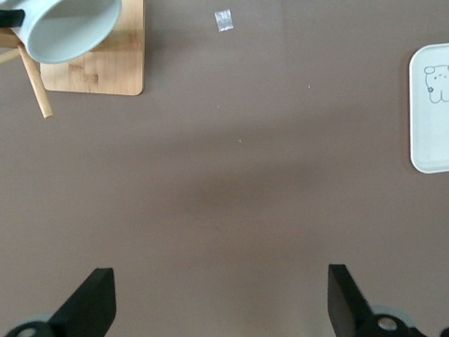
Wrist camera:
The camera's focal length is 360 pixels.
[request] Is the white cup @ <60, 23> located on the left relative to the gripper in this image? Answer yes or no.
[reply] Yes.
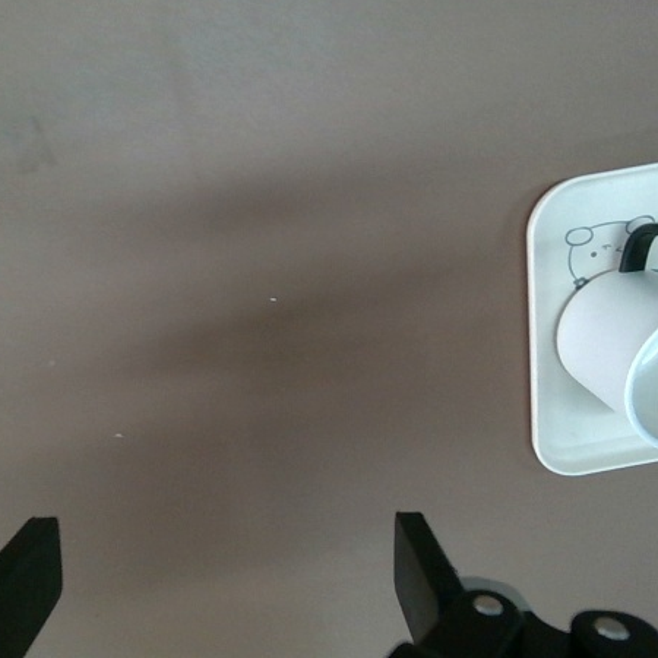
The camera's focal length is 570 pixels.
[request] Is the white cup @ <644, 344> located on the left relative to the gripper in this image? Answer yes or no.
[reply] No.
